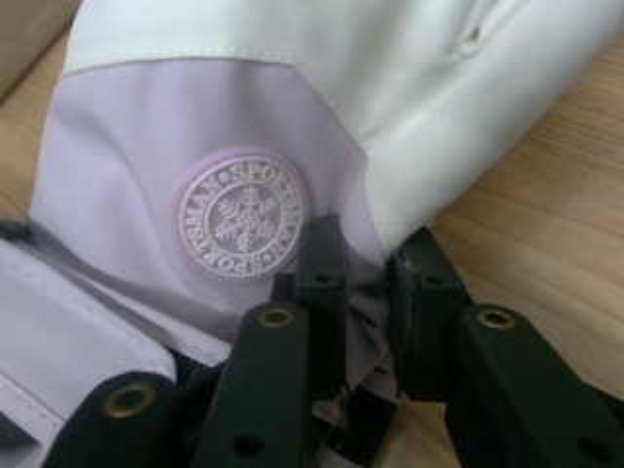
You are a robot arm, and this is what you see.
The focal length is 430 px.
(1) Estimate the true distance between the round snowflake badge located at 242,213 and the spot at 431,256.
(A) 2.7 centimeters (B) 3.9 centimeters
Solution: (B) 3.9 centimeters
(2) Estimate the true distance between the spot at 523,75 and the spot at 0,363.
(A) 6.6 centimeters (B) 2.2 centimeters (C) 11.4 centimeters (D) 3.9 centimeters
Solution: (C) 11.4 centimeters
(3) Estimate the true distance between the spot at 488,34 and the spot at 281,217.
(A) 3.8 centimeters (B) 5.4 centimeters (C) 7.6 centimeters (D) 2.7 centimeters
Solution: (B) 5.4 centimeters
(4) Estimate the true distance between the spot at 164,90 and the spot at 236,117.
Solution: 1.5 centimeters
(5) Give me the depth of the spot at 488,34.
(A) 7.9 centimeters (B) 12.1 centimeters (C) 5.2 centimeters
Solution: (A) 7.9 centimeters
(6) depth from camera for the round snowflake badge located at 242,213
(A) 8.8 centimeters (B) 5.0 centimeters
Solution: (A) 8.8 centimeters
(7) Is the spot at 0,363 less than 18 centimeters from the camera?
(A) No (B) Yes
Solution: (B) Yes
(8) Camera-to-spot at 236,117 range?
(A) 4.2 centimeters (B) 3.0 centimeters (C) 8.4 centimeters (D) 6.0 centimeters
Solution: (C) 8.4 centimeters
